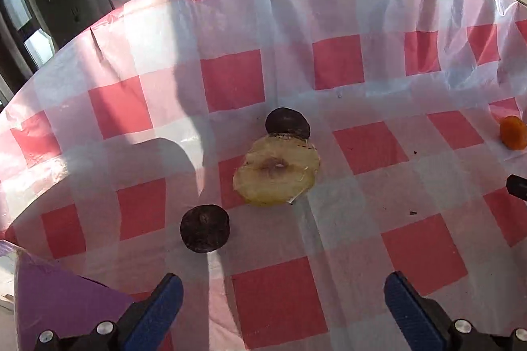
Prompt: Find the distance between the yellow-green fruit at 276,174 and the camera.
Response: 0.175 metres

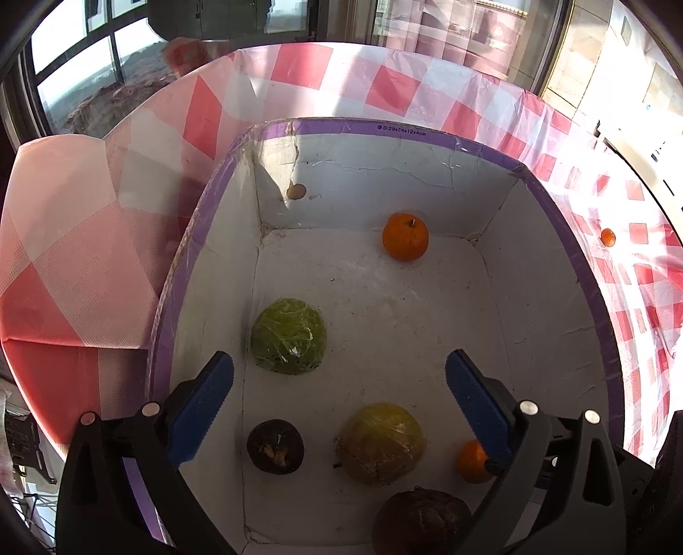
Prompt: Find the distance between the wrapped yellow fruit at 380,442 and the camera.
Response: 0.146 metres

